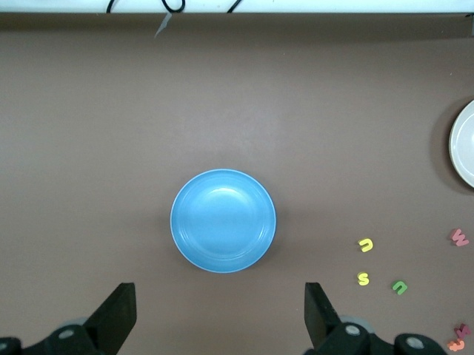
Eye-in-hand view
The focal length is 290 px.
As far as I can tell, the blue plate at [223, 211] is 558 mm from the camera.
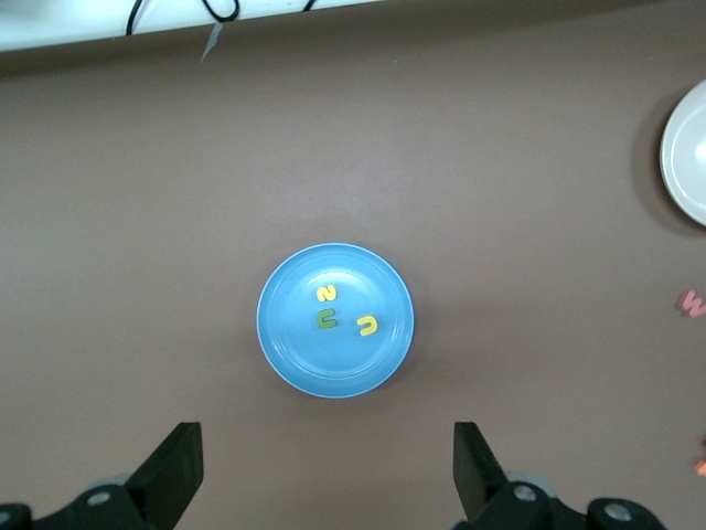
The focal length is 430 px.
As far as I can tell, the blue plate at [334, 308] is 559 mm from the camera.
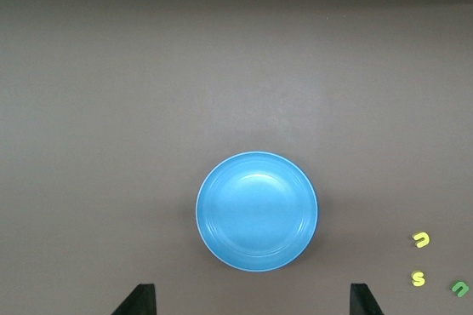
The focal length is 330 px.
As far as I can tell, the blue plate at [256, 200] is 556 mm from the camera.
